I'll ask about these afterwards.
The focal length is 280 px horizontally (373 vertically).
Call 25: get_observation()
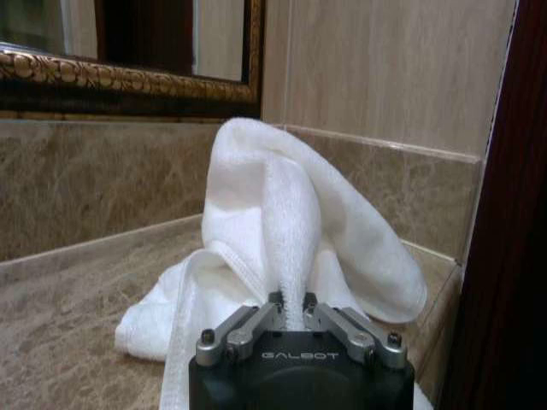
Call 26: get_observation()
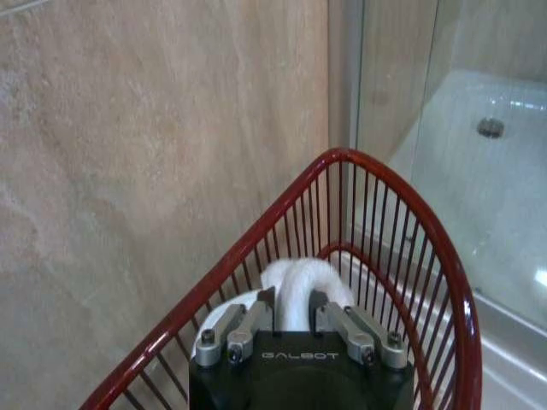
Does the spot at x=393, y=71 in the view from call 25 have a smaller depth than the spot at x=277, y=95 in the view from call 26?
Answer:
No.
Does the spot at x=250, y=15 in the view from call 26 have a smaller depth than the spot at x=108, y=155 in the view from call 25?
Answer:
Yes.
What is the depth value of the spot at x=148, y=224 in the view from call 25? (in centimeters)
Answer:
~39.5 cm.
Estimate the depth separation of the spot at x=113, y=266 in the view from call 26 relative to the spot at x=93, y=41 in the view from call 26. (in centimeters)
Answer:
~5.3 cm.
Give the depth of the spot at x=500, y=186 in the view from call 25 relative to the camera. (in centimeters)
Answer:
~35.8 cm.
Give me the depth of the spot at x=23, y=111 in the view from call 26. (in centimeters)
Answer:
~18.1 cm.
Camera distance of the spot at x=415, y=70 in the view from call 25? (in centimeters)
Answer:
~42.7 cm.
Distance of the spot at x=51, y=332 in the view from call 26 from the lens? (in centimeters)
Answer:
~23.1 cm.
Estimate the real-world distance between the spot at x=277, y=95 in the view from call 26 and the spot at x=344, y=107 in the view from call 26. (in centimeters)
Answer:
~13.5 cm.
